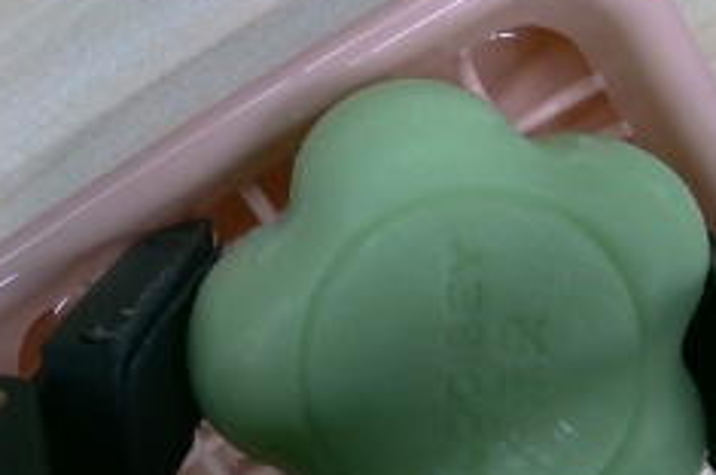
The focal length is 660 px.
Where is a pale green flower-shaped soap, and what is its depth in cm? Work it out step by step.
Pixel: (440, 321)
Edge pixels: (193, 330), (681, 338)
Apparent span = √((681 - 193)² + (338 - 330)²) = 488 px
Physical span ≈ 5.3 cm
Distance = focal length × physical span / apparent span = 660 × 5.3 / 488 = 7.2 cm
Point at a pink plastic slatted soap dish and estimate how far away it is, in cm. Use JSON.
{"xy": [534, 16], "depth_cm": 9.6}
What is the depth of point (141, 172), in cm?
9.0
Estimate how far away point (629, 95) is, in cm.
9.9
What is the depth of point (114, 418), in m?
0.065
